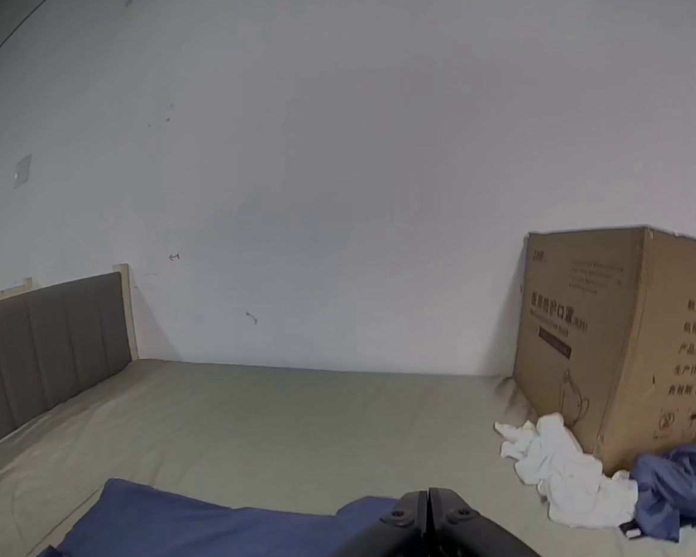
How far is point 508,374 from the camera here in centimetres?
103.4

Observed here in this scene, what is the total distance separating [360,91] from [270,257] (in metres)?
0.623

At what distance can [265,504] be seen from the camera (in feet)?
1.547

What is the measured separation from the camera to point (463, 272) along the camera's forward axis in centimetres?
103.9

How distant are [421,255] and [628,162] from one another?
0.838 metres

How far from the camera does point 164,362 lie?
4.000 feet

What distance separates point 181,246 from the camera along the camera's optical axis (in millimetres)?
1217

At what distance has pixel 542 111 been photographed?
37.08 inches

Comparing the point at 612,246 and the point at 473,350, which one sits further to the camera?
the point at 473,350

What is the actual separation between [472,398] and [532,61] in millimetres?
1156

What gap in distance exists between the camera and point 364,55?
3.419ft

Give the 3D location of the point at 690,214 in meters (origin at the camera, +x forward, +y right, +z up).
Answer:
(0.831, 1.263, 0.341)

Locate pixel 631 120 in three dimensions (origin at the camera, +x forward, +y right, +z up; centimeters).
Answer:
(86.6, 95.6, 65.3)

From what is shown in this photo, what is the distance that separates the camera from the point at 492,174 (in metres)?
0.996

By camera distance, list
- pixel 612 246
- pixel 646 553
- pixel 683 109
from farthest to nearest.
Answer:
pixel 683 109 > pixel 612 246 > pixel 646 553

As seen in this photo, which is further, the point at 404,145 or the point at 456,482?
the point at 404,145

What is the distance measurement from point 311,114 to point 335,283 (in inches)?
22.78

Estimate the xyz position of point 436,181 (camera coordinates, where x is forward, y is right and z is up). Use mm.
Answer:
(1032, 263, 314)

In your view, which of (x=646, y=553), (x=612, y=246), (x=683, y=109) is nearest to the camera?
(x=646, y=553)

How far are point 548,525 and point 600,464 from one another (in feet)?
0.543

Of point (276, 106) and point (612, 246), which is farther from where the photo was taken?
point (276, 106)

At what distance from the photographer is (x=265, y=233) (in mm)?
1149

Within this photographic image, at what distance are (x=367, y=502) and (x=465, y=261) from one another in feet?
2.626
